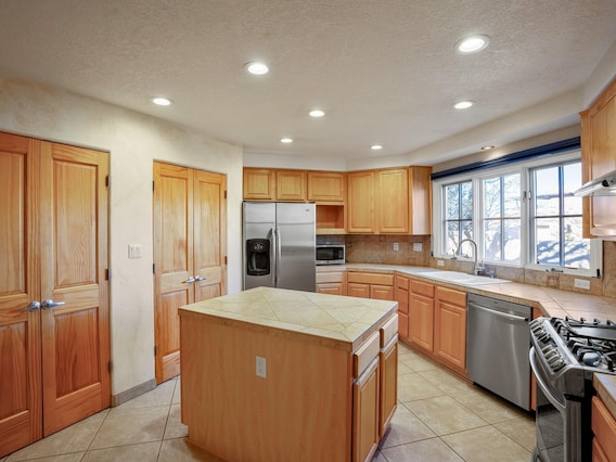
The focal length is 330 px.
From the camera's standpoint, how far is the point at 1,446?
1.98 meters

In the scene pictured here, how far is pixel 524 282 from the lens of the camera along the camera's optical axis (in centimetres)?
322

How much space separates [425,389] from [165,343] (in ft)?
7.81

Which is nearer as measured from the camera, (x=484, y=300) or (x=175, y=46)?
(x=175, y=46)

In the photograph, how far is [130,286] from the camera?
2730 millimetres

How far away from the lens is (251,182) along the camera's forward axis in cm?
430

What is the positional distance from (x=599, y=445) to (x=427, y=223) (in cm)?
340

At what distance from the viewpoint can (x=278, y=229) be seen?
4131mm

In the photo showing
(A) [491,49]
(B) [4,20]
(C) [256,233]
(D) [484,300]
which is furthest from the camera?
(C) [256,233]

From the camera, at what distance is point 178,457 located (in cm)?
199

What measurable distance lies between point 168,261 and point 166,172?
0.83 m

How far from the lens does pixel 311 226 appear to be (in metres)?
4.34

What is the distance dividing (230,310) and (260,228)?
2.08 metres

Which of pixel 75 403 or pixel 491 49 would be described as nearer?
pixel 491 49

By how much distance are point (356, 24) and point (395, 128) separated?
1856mm

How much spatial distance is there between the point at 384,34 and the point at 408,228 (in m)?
2.98

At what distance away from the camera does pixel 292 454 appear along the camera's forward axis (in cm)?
170

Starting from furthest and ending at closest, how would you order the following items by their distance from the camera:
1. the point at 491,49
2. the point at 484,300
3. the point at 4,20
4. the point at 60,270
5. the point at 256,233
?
the point at 256,233 → the point at 484,300 → the point at 60,270 → the point at 491,49 → the point at 4,20

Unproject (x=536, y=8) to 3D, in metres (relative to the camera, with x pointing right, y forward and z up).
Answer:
(1.03, 1.54, 1.01)

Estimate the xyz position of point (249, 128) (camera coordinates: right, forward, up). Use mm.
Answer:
(-580, 3294, 1017)

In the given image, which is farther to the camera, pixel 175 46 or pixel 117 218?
pixel 117 218

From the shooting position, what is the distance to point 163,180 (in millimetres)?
3034

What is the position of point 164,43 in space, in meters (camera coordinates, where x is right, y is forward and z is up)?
(-0.77, 1.77, 1.00)
